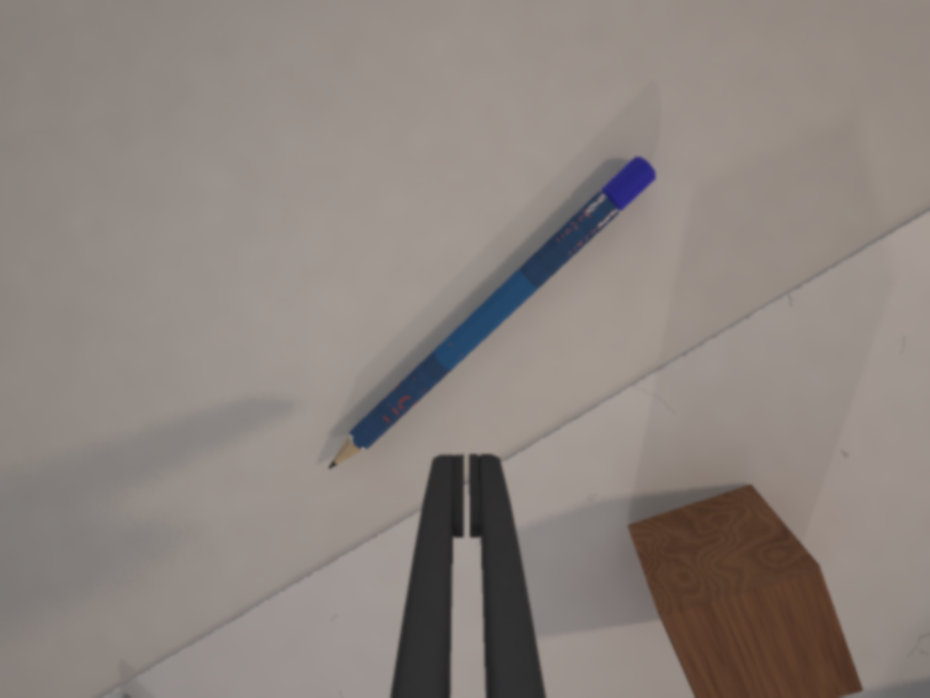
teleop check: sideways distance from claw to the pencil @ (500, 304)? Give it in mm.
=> 11 mm to the right.
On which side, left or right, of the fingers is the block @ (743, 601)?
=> Right.
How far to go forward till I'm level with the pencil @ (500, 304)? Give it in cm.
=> Approximately 5.2 cm.
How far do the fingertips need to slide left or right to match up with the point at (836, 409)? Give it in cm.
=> 11.9 cm to the right.
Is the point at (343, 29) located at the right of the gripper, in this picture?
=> No.
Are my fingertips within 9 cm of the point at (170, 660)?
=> No.
